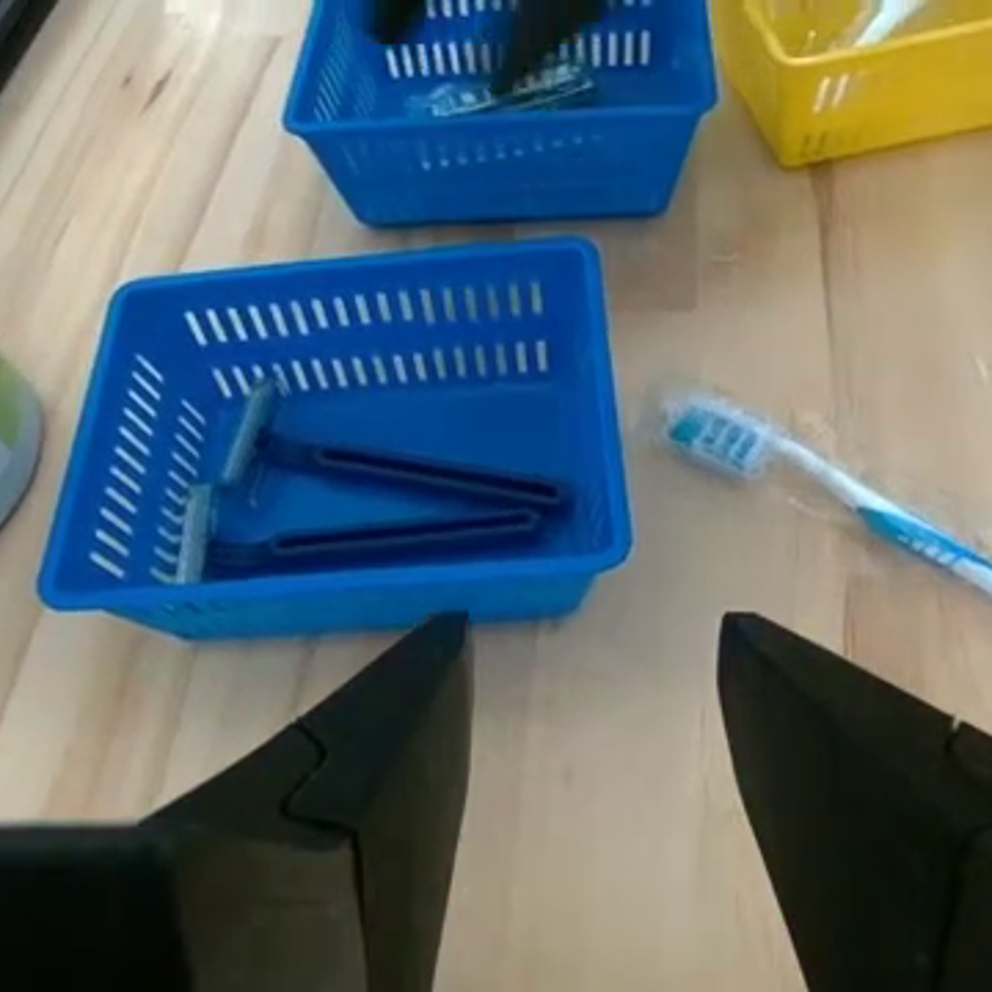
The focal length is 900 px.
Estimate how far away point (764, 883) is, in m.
0.231
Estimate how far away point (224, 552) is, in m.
0.287
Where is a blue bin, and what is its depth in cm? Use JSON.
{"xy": [436, 348], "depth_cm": 30.1}
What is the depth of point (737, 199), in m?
0.355
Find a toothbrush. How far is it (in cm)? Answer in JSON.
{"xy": [728, 439], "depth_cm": 29.1}
